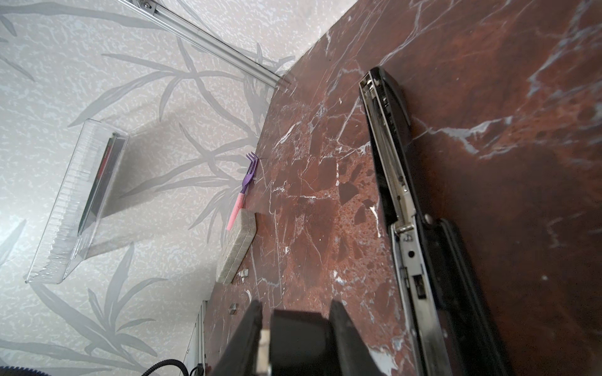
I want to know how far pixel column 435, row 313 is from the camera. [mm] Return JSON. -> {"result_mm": 97}
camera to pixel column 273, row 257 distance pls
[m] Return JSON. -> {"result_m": 0.327}
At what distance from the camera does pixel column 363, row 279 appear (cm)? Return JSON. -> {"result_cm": 17.1}
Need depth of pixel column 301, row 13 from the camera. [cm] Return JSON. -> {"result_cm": 42.2}
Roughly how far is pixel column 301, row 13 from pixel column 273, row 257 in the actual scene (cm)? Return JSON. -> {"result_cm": 44.0}
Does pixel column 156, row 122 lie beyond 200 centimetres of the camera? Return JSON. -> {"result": false}
